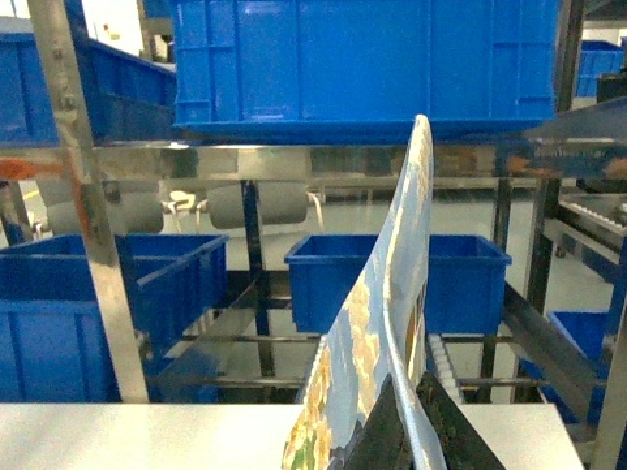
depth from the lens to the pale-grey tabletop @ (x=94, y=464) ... 63 cm
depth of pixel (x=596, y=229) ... 101 cm
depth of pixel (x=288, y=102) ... 56 cm
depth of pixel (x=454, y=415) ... 8 cm
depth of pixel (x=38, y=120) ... 91 cm
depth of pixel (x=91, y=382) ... 80 cm
